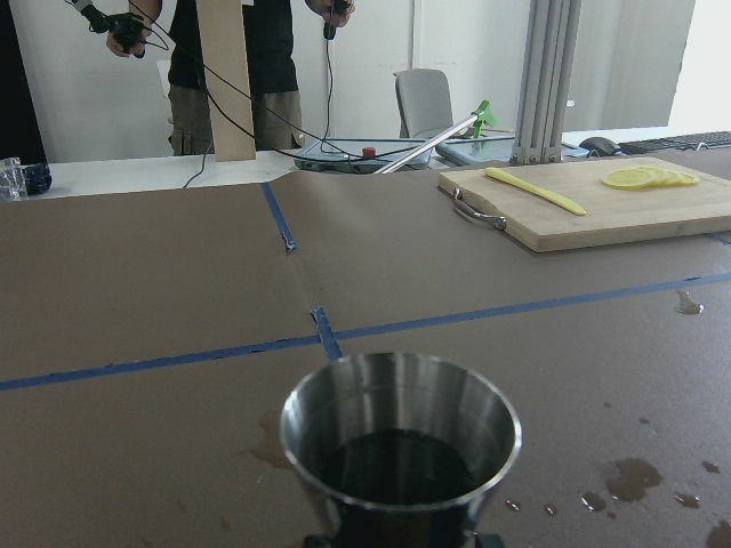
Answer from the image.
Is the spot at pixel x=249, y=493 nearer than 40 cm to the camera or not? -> yes
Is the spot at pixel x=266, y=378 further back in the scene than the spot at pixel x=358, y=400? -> yes
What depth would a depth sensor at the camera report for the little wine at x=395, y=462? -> 15.1 cm
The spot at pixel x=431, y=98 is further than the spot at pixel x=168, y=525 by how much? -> 196.1 cm
